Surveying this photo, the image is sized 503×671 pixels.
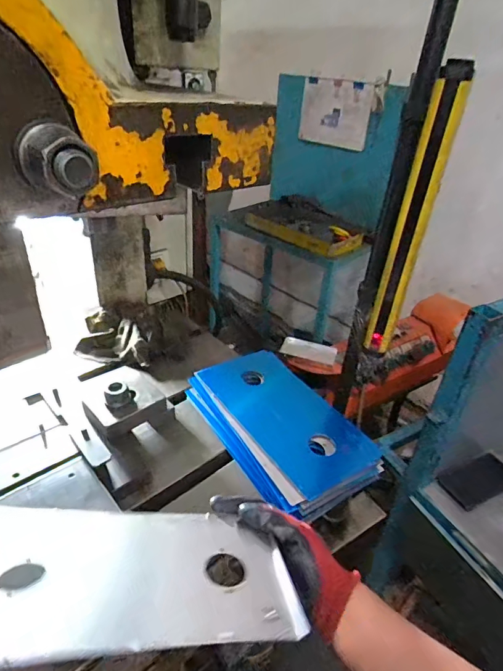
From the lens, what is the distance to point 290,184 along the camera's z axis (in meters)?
1.812

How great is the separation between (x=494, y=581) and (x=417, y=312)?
27.69 inches

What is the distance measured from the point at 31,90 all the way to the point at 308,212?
1.531 meters

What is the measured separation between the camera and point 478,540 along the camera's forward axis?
743 mm

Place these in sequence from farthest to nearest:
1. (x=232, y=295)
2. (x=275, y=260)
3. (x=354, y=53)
(x=232, y=295) > (x=275, y=260) > (x=354, y=53)

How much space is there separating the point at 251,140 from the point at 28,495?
450 mm

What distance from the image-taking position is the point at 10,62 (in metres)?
0.204

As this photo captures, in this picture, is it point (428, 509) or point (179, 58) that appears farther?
point (428, 509)

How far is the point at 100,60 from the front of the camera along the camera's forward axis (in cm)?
27.8

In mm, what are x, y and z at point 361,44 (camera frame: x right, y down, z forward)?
(356, -943, 1335)

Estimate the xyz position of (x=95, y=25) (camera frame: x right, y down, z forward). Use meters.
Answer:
(-0.102, -0.202, 0.268)

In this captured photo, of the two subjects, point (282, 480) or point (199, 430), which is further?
point (199, 430)

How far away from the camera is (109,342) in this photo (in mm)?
801

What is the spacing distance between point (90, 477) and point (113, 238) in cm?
47.3

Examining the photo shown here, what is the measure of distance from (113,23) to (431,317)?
1090 millimetres

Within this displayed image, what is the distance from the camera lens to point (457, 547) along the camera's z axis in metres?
0.740

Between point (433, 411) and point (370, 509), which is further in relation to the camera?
point (370, 509)

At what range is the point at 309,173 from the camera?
174.0cm

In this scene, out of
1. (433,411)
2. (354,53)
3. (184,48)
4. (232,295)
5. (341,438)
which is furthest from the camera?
(232,295)

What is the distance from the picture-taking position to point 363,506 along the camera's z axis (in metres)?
1.557

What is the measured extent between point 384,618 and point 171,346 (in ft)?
1.841

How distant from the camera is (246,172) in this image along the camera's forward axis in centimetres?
33.7

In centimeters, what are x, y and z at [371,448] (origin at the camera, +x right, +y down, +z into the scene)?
(17.7, 16.7, 60.7)
